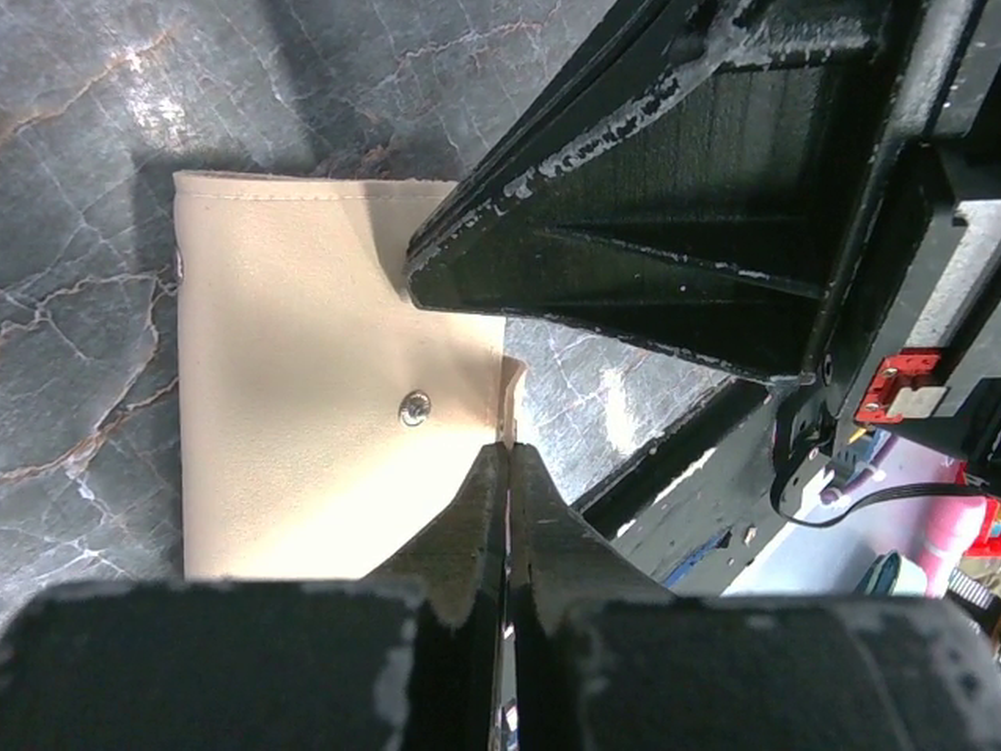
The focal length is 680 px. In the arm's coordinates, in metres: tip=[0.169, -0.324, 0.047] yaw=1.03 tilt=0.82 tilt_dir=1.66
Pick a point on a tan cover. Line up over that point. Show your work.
Tan cover: pixel (319, 483)
Where the gripper would land: (441, 419)
Gap right in the image ≈ -0.033 m
Gap up in the image ≈ -0.003 m
Image right, in the arm's axes = (cos(yaw), sin(yaw)) = (cos(1.03), sin(1.03)) = (0.515, 0.857)
Image up, in the arm's axes = (-sin(yaw), cos(yaw)) = (-0.857, 0.515)
Move = gap right * image right + gap up * image up = -0.033 * (0.515, 0.857) + (-0.003) * (-0.857, 0.515) = (-0.014, -0.030) m
Target = tip + move = (0.169, -0.324) + (-0.014, -0.030) = (0.155, -0.354) m
Length of the move = sqrt((-0.014)^2 + (-0.030)^2) = 0.033 m
Already lined up (within 0.02 m)? 0.033 >= 0.02, so no
